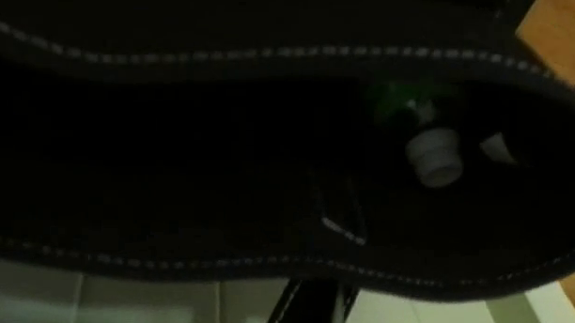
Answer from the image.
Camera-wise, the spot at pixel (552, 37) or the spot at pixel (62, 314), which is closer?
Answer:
The nearer one is the spot at pixel (62, 314).
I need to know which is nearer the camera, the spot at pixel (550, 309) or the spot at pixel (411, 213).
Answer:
Going with the spot at pixel (411, 213).
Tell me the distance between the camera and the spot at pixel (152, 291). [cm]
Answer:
It's 43.3 cm away.
